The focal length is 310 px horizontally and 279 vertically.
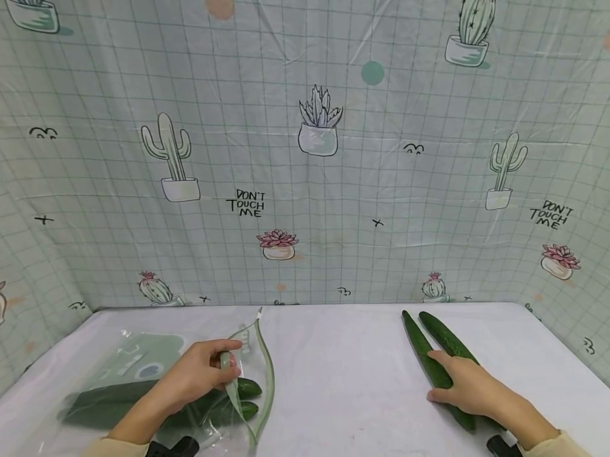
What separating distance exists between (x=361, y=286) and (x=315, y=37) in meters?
0.539

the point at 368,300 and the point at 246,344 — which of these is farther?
the point at 368,300

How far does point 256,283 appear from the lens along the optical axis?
0.698 metres

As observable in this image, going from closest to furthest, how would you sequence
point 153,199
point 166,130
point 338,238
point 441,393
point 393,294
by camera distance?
point 441,393 → point 166,130 → point 153,199 → point 338,238 → point 393,294

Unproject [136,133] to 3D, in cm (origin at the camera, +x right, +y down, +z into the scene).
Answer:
(-26.2, -16.5, 51.7)

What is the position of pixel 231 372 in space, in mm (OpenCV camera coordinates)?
(-104, 230, 459)

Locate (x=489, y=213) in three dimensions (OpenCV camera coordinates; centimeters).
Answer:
(37.7, -3.4, 60.0)

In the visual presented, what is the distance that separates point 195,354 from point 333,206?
35.8 cm

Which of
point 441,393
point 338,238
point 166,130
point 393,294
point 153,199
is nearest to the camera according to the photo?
point 441,393

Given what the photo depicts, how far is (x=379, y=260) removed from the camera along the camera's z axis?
665 mm

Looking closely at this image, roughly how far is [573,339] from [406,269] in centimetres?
36.5

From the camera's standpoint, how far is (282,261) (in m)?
0.670

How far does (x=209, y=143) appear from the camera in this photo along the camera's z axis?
1.760 feet

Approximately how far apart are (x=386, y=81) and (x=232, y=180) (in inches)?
12.61

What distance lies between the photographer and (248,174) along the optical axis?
566 millimetres

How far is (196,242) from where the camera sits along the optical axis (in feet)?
2.088

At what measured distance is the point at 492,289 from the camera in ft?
2.326

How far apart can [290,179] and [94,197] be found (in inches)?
13.26

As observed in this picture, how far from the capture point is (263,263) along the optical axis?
0.669 m

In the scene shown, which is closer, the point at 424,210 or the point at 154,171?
the point at 154,171

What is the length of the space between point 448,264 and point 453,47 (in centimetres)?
46.6

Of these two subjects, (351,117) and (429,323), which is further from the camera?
(429,323)

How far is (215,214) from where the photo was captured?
1.995 feet
